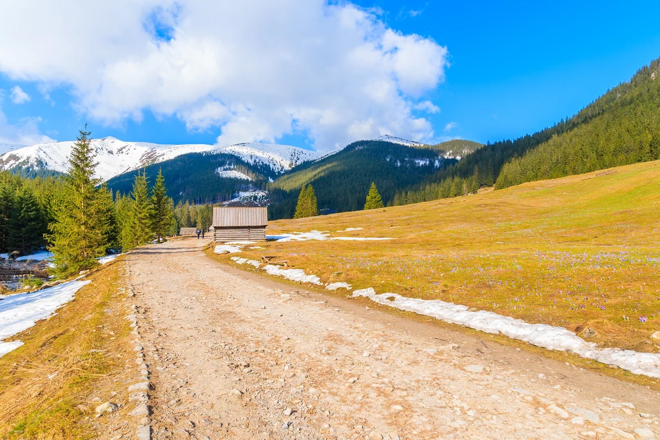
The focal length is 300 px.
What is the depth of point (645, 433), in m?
4.613
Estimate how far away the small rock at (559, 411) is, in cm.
528.3
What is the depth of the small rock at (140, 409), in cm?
498.0
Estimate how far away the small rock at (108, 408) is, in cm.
510.2
